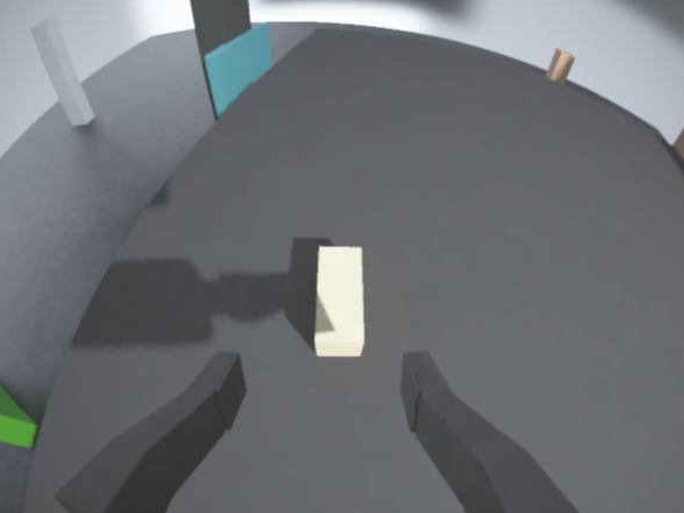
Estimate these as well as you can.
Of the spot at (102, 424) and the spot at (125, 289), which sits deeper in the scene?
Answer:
The spot at (125, 289).
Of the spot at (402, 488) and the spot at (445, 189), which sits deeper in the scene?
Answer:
The spot at (445, 189).
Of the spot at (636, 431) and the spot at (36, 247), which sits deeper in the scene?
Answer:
The spot at (36, 247).
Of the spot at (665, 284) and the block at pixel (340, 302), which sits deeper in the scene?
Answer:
The spot at (665, 284).
